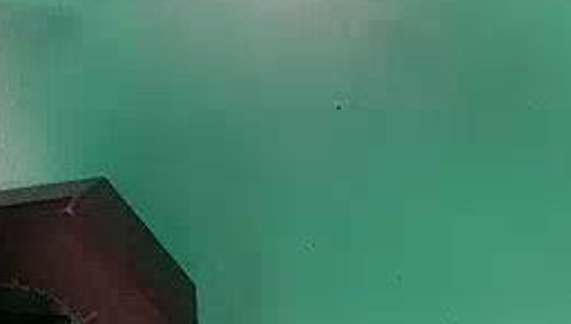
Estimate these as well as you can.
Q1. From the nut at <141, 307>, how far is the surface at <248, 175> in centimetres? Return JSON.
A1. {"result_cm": 6.7}

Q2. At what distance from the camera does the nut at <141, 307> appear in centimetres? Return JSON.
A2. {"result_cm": 13.0}

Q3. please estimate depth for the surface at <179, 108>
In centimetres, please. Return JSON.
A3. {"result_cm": 17.8}

